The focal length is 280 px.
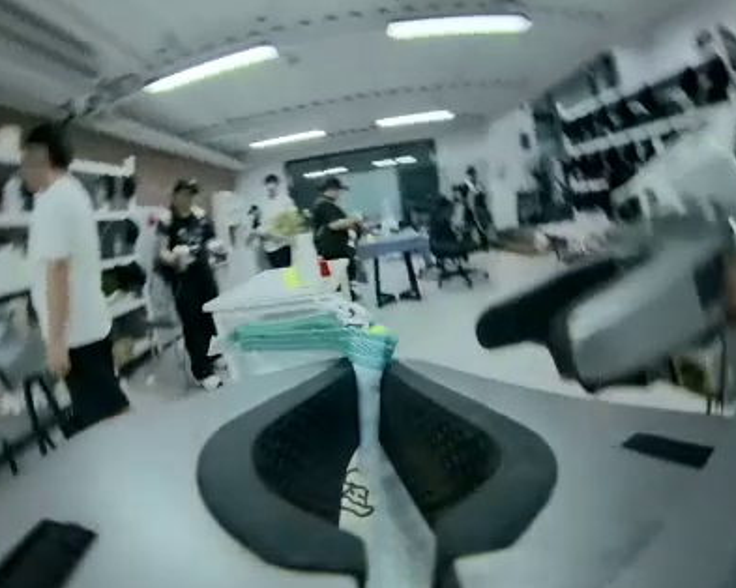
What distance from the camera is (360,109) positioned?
3.961 metres

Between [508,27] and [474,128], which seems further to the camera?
[474,128]

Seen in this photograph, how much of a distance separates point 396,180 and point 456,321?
3.431 meters

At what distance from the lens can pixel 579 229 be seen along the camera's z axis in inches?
82.72

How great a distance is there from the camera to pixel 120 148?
8.076 ft

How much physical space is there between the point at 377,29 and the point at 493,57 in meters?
1.946

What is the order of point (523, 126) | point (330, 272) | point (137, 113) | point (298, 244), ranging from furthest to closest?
point (523, 126)
point (137, 113)
point (330, 272)
point (298, 244)

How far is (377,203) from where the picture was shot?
5208 millimetres

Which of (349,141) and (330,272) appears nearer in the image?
(330,272)

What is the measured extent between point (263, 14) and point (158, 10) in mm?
881

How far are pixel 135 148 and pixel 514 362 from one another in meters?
4.685

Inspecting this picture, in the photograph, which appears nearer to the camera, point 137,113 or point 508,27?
point 508,27

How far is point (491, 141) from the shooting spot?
4727 mm

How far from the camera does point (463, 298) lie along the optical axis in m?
3.093

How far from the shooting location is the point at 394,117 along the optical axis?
169.47 inches

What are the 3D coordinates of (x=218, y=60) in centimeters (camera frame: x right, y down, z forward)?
(-124.3, -180.9, 159.7)

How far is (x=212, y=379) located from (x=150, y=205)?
8.771 feet

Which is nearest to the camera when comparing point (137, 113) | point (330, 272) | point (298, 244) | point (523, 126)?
point (298, 244)

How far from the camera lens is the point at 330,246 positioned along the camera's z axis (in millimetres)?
2805

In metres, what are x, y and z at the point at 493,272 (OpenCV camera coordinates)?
(1.707, -0.243, 3.686)

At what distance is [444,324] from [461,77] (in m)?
3.580

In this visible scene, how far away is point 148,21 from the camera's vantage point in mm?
1213

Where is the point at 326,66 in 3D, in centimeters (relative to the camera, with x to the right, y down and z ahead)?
(-49.9, -265.3, 260.2)
